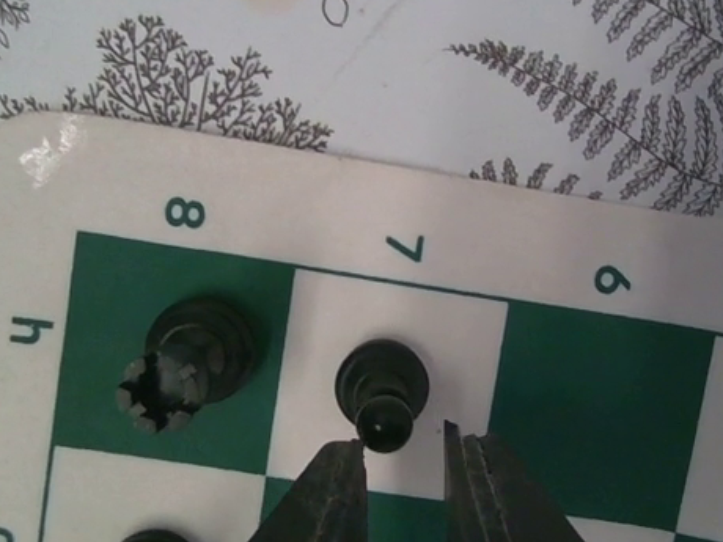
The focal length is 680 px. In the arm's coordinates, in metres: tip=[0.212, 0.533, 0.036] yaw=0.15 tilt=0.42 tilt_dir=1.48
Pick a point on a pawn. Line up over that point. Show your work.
Pawn: pixel (382, 384)
Spot straight below the gripper: (408, 426)
Gap right in the picture ≈ -0.006 m
Gap up in the picture ≈ 0.010 m
Picture right, in the arm's axes = (cos(yaw), sin(yaw)) = (cos(0.15), sin(0.15)) = (0.989, 0.149)
Picture up, in the arm's axes = (-sin(yaw), cos(yaw)) = (-0.149, 0.989)
Move = gap right · picture right + gap up · picture up = -0.006 · (0.989, 0.149) + 0.010 · (-0.149, 0.989) = (-0.007, 0.009) m
New position = tip + move = (0.212, 0.533) + (-0.007, 0.009) = (0.205, 0.542) m
Length of the move = √((-0.007)² + 0.009²) = 0.011 m
Already lined up (within 0.02 m)? 0.011 < 0.02, so yes
